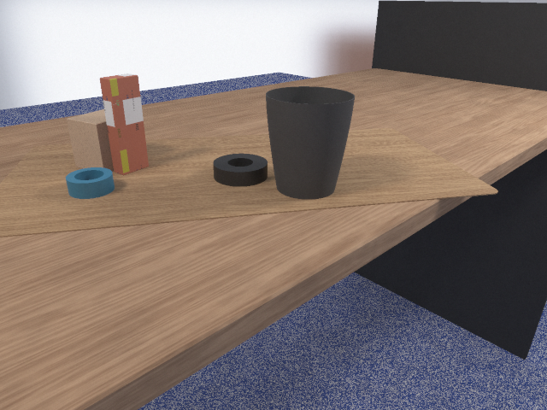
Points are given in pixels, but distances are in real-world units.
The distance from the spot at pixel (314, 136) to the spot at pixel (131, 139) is 242 mm.
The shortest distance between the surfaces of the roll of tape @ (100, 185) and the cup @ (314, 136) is 187 mm.
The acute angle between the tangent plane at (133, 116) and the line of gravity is 0 deg.
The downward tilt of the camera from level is 25 deg.
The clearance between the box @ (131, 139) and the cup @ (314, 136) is 167 mm.
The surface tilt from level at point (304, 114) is 87 deg.
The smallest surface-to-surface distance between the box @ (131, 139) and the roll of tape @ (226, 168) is 94 mm.
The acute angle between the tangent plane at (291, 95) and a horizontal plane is 87 deg.
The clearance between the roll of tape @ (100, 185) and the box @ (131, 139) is 26 mm.
